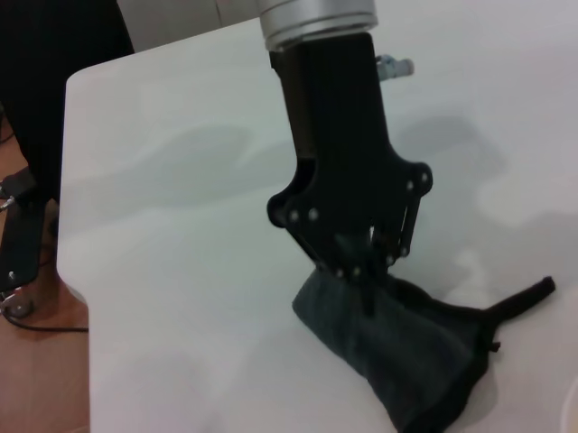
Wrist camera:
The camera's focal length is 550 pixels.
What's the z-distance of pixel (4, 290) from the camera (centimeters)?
About 130.8 cm.
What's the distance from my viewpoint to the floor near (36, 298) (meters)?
Somewhere near 1.404 m.
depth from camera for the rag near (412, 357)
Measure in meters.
0.270 m from the camera.
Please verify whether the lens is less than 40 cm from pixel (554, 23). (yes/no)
no
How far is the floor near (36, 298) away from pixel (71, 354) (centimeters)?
Around 23.5 cm, point to point.
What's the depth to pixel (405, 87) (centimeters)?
About 52.8 cm from the camera.
